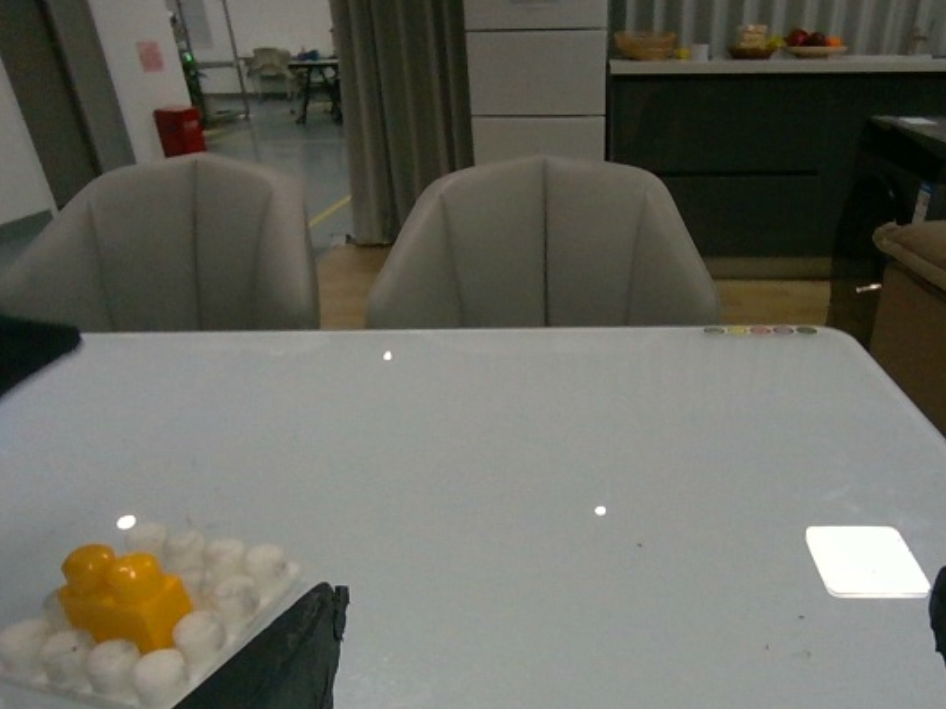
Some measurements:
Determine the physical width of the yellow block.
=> 5.0 cm
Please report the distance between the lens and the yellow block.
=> 40.3 cm
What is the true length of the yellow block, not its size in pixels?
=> 7.3 cm
